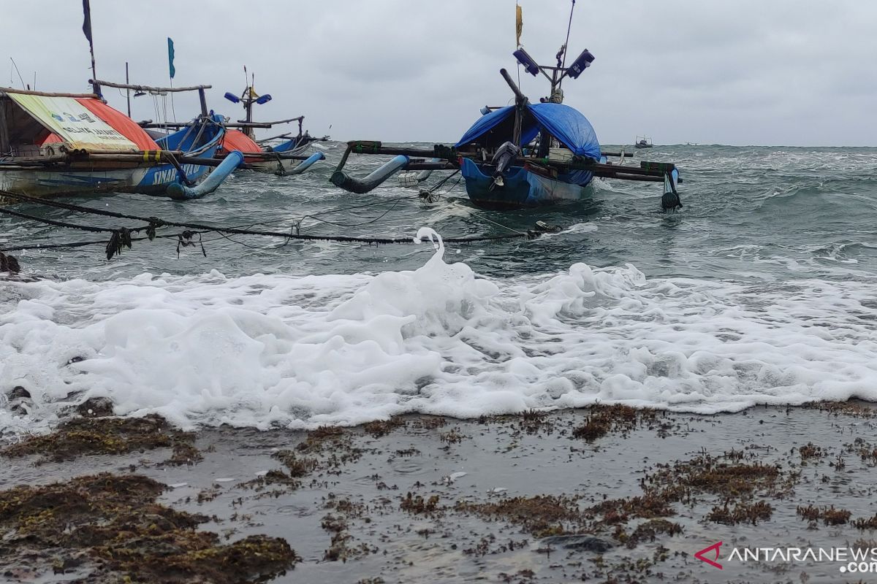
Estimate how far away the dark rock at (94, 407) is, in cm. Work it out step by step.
Endpoints: (76, 408), (112, 406)
Actual size ≈ 24.3 cm
Apparent size = √((112 - 76)² + (408 - 406)²) = 36 px
Focal length ≈ 760 px
Depth = focal length × actual size / apparent size = 760 × 24.3 / 36 = 513.0 cm
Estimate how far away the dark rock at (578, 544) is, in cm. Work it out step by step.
Endpoints: (545, 538), (613, 547)
Actual size ≈ 28.2 cm
Apparent size = √((613 - 545)² + (547 - 538)²) = 69 px
Depth = focal length × actual size / apparent size = 760 × 28.2 / 69 = 310.6 cm
